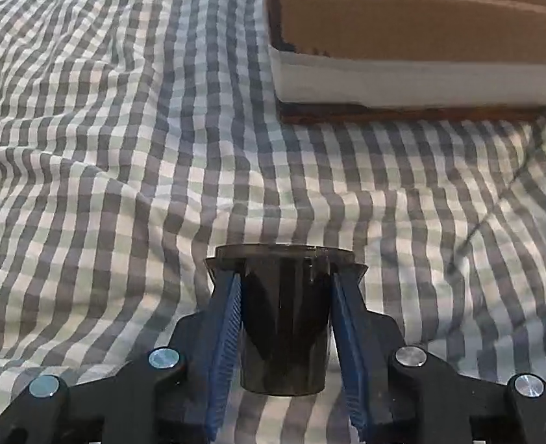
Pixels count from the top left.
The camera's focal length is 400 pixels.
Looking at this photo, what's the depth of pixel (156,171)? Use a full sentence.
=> Seen from the camera, pixel (156,171) lies at a depth of 9.2 inches.
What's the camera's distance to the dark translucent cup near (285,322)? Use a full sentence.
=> The camera is separated from the dark translucent cup near (285,322) by 4.5 inches.
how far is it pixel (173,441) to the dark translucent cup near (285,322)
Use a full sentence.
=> The estimated distance from the dark translucent cup near (285,322) to pixel (173,441) is 2.1 inches.
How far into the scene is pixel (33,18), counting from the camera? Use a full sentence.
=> Along the camera's viewing axis, pixel (33,18) is 12.5 inches out.
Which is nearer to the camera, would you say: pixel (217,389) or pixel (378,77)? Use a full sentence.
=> Measured from the camera, the closer of pixel (217,389) and pixel (378,77) is pixel (217,389).
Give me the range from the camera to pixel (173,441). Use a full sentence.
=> Seen from the camera, pixel (173,441) lies at a depth of 2.7 inches.
